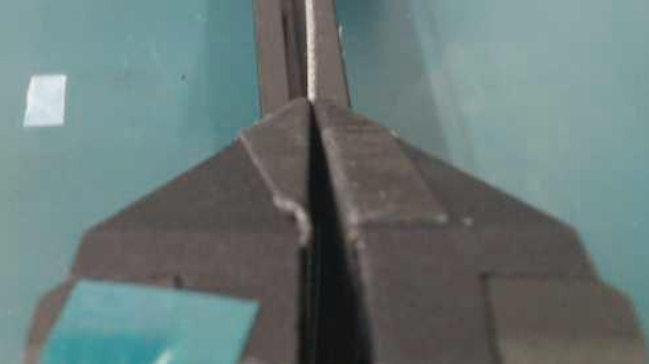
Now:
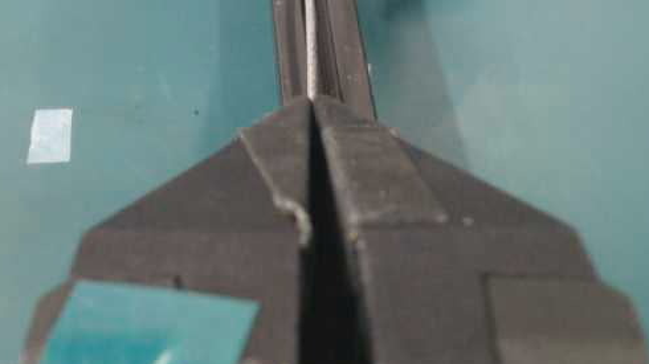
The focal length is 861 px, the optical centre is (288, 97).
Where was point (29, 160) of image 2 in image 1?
[26, 123]
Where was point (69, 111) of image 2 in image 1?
[63, 77]
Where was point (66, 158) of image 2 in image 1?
[61, 121]
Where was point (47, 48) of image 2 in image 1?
[41, 19]
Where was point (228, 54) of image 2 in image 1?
[214, 23]
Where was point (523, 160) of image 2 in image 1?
[494, 119]
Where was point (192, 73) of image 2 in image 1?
[179, 41]
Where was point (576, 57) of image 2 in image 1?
[548, 20]
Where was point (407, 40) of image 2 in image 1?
[385, 6]
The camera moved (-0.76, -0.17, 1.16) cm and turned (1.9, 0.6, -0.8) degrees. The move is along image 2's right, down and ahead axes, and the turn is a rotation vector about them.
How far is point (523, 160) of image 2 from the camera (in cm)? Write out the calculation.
Same point in image 1: (494, 119)
Lens distortion: small
Corrected for the turn = (494, 119) rotated by (-1.9, -0.6, 0.8) degrees = (484, 150)
Disparity in x = 484 - 523 = -39 px
Pixels from centre = 484 - 288 = 196 px
Depth = (focal length * move right - pixels from centre * move ahead) / disparity = (861 * (-0.76) - 196 * 1.16) / (-39) = (-654.36 - 227.36) / (-39) = -881.72 / (-39) = 22.6 cm
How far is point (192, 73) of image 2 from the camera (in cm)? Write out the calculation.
Same point in image 1: (179, 41)
Lens distortion: small
Corrected for the turn = (179, 41) rotated by (-1.9, -0.6, 0.8) degrees = (171, 68)
Disparity in x = 171 - 192 = -21 px
Pixels from centre = 171 - 288 = -117 px
Depth = (focal length * move right - pixels from centre * move ahead) / disparity = (861 * (-0.76) - (-117) * 1.16) / (-21) = (-654.36 - (-135.72)) / (-21) = -518.64 / (-21) = 24.7 cm
